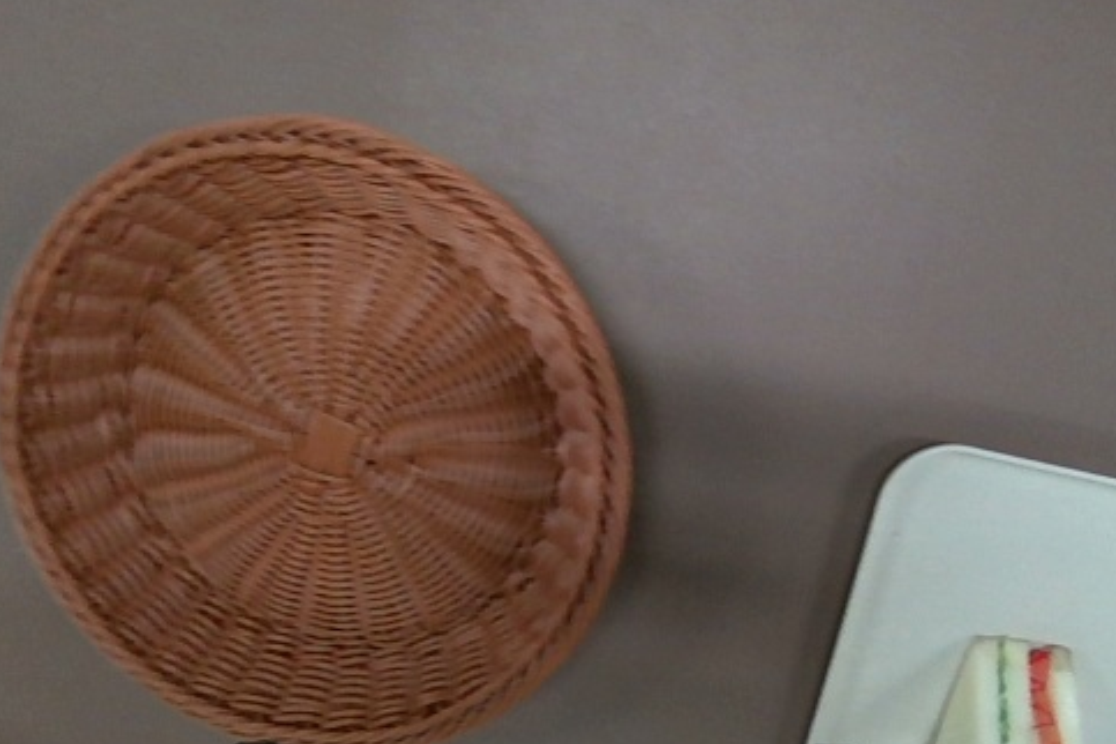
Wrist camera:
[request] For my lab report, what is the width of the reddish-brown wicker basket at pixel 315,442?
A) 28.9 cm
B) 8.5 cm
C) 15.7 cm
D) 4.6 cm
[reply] A
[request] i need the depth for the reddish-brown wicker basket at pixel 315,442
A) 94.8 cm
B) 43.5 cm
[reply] B
